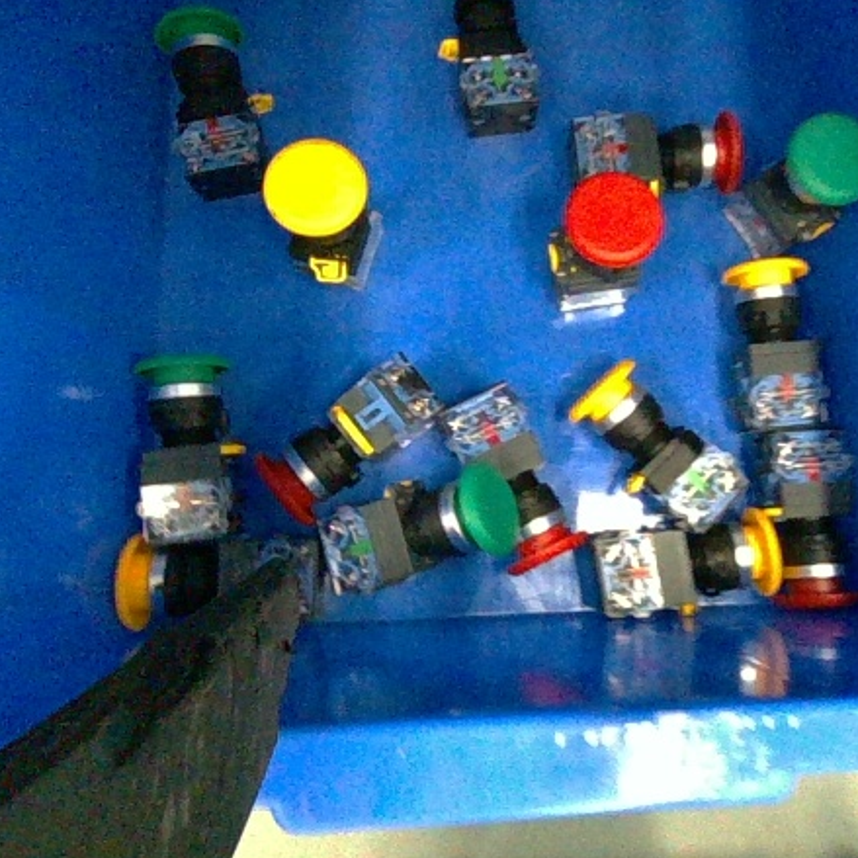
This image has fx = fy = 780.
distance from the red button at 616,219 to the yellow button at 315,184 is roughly 0.114 m
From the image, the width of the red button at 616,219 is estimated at 0.038 m.
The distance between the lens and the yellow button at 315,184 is 0.292 m.
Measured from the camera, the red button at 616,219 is 0.297 m away.
